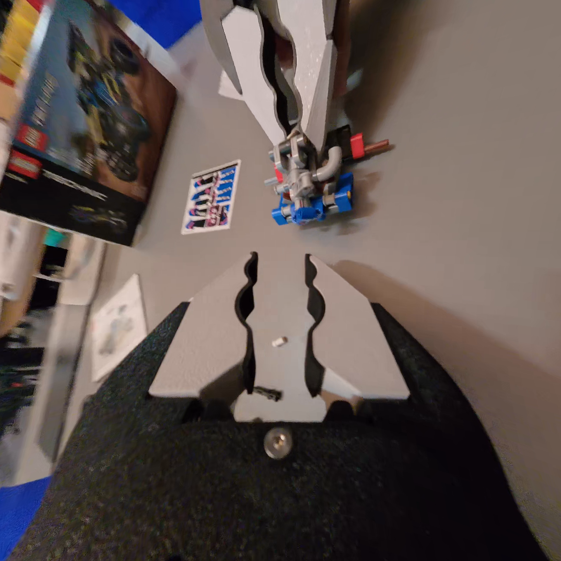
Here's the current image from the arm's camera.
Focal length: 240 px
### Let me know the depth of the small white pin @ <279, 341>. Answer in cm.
Around 18.5 centimetres.

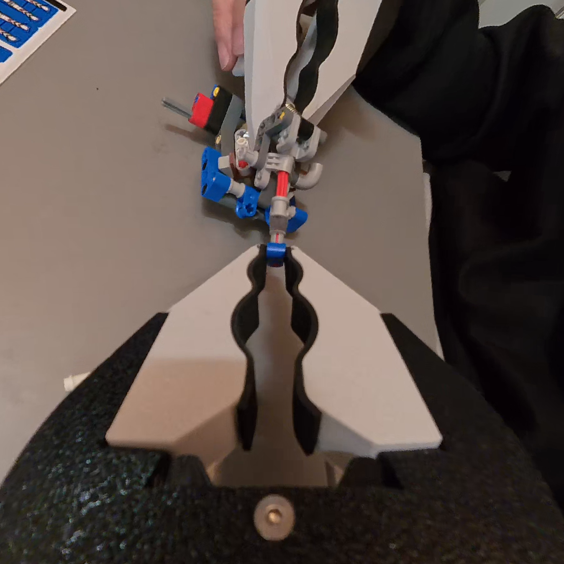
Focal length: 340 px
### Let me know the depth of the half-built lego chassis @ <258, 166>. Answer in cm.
Around 15.9 centimetres.

